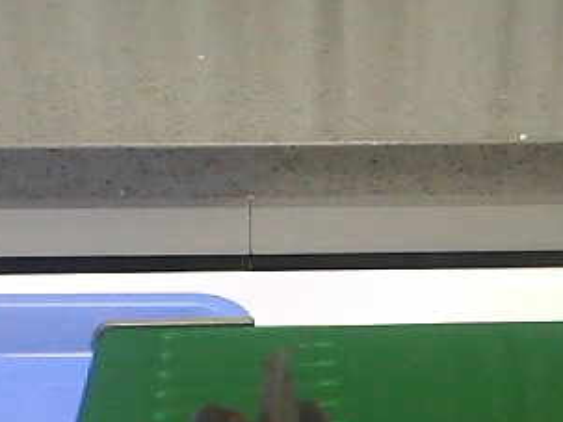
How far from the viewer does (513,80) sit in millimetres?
683

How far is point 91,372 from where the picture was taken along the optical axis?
1.360 feet

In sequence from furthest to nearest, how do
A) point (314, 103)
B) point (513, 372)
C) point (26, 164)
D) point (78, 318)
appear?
point (314, 103), point (26, 164), point (78, 318), point (513, 372)

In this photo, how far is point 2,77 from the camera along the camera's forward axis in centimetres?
69.6

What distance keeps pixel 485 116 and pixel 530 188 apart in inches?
2.30

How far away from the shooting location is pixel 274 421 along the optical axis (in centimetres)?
10.7

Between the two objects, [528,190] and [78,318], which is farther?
[528,190]

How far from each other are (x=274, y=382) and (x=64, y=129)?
51.1 centimetres

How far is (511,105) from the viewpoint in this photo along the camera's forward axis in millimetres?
637

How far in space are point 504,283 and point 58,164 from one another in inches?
11.92

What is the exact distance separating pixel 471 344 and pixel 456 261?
198 millimetres

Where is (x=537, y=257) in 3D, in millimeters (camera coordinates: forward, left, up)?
(627, -175, -32)

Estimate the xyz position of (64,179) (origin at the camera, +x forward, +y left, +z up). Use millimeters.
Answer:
(593, 142, 21)

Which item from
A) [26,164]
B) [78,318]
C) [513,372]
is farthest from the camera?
[26,164]

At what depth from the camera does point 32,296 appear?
21.14 inches

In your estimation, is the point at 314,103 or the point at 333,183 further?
the point at 314,103

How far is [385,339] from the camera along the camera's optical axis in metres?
0.44

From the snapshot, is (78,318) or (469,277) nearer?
(78,318)

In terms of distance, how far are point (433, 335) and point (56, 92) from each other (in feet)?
1.18

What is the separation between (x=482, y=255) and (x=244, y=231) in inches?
6.43

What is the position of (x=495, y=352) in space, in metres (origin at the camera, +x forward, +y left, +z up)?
(0.428, -0.100, -0.066)

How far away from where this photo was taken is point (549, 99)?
646 mm

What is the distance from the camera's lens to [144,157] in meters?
0.59
